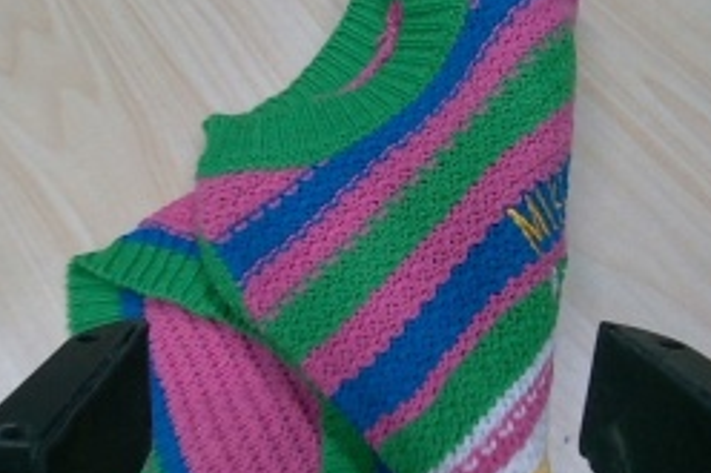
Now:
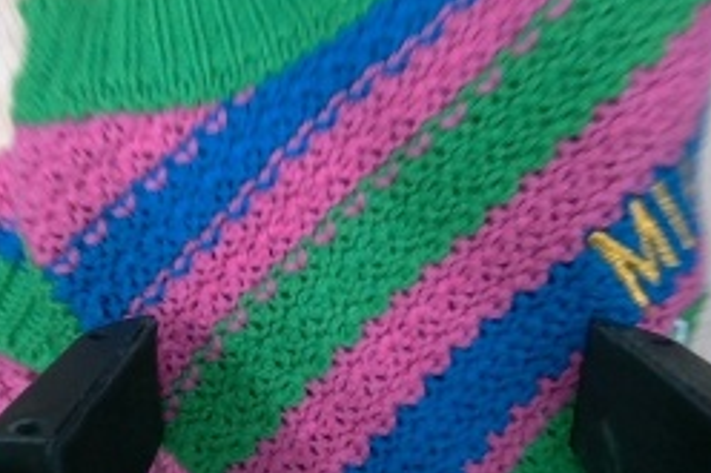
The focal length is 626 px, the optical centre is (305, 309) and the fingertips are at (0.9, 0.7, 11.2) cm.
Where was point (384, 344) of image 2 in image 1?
[398, 286]
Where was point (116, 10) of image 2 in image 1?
[256, 123]
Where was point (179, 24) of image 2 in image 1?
[289, 129]
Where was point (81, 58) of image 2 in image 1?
[238, 146]
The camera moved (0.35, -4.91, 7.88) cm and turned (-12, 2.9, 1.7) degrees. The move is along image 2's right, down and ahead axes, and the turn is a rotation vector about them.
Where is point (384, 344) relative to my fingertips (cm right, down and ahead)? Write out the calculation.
In image 1: (398, 286)
Lens distortion: small
Corrected for the turn = (398, 286) rotated by (12, -2.9, -1.7) degrees = (365, 150)
Parallax in y = 150 - 344 = -194 px
Pixels from centre = 150 - 309 = -159 px
Depth = (focal length * move down - pixels from centre * move ahead) / parallax = (626 * (-4.91) - (-159) * 7.88) / (-194) = (-3073.66 - (-1252.92)) / (-194) = -1820.74 / (-194) = 9.4 cm
Right of the camera = (x - centre x) * depth / focal length = (384 - 305) * 9.4 / 626 = 1.2 cm
Down from the camera = (y - centre y) * depth / focal length = (344 - 309) * 9.4 / 626 = 0.5 cm
Offset = (right, down, depth) - fingertips = (1.2, 0.5, 9.4) - (0.9, 0.7, 11.2) = (0.3, -0.2, -1.8) cm
Between the fingers? yes
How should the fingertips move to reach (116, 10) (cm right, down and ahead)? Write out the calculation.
In image 1: (256, 123)
Lens distortion: small
Corrected for the turn = (256, 123) rotated by (12, -2.9, -1.7) degrees = (210, -31)
Parallax in x = 210 - 116 = 94 px
Pixels from centre = 210 - 305 = -95 px
Depth = (focal length * move right - pixels from centre * move ahead) / parallax = (626 * 0.35 - (-95) * 7.88) / 94 = (219.1 - (-748.6)) / 94 = 967.7 / 94 = 10.3 cm
Right of the camera = (x - centre x) * depth / focal length = (116 - 305) * 10.3 / 626 = -3.1 cm
Down from the camera = (y - centre y) * depth / focal length = (10 - 309) * 10.3 / 626 = -4.9 cm
Offset = (right, down, depth) - fingertips = (-3.1, -4.9, 10.3) - (0.9, 0.7, 11.2) = (-4.0, -5.6, -0.9) cm
Between the fingers? no
